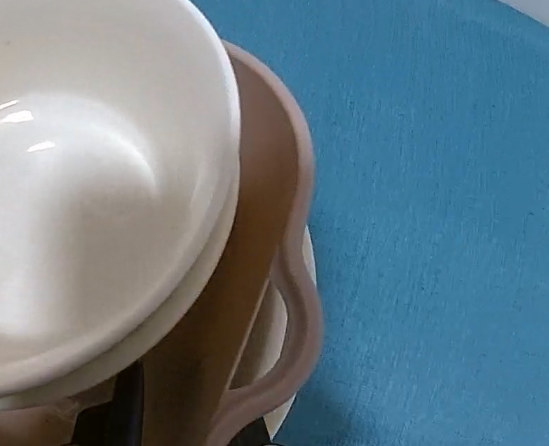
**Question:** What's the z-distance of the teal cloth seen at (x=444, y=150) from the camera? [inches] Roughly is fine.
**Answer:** 7 inches

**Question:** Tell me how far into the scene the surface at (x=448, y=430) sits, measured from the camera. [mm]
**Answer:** 141 millimetres

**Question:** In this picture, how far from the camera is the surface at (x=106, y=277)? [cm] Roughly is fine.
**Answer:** 10 centimetres

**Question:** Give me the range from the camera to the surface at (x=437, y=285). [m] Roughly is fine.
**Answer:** 0.16 metres

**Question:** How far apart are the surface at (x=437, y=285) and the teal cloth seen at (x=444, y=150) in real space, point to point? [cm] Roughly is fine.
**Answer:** 6 centimetres

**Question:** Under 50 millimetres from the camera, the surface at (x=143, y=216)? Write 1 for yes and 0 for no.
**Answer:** 0

